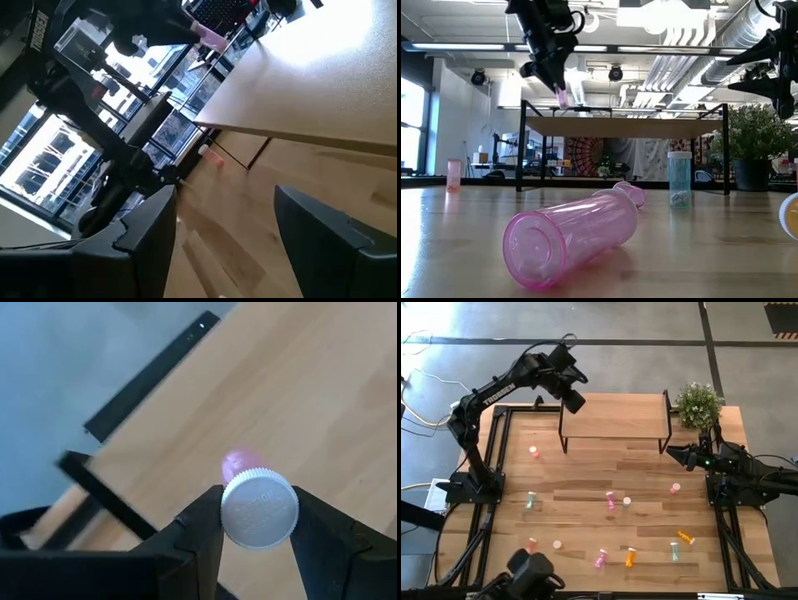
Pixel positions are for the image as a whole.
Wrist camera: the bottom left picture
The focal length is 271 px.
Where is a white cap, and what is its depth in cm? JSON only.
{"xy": [259, 509], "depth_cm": 9.0}
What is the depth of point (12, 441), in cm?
109.9
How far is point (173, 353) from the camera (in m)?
0.873
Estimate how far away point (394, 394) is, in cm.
20.7
